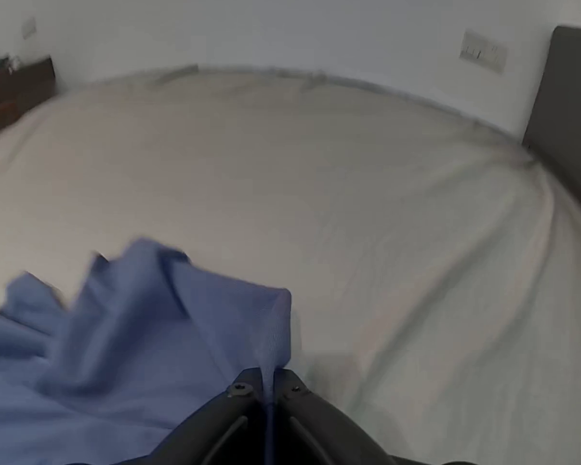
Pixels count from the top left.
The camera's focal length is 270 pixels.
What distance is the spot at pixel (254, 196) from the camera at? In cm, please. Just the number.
30.0

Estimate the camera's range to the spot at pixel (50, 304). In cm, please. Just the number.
16.2

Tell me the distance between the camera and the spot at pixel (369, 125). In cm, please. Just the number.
51.3

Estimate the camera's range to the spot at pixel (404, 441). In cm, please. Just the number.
13.0

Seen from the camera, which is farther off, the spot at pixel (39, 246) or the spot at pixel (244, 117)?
spot at pixel (244, 117)

